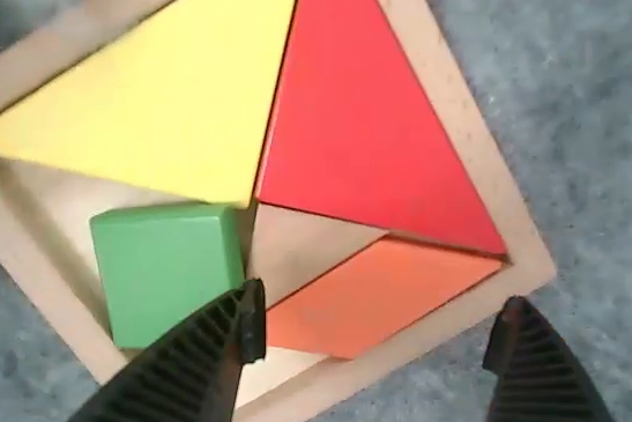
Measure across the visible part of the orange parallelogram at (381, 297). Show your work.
True size: about 2.5 cm
Edges: (355, 254), (400, 329)
Size in pixels = sqrt((400 - 355)^2 + (329 - 254)^2) = 87 px
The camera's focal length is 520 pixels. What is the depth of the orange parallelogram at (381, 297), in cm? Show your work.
Depth = focal length * true size / size in pixels = 520 * 2.5 / 87 = 14.9 cm
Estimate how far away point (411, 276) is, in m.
0.138
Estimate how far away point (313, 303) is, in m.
0.137
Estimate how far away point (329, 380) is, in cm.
14.4
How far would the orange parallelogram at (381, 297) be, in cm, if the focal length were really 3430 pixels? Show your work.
Depth = focal length * true size / size in pixels = 3430 * 2.5 / 87 = 98.6 cm
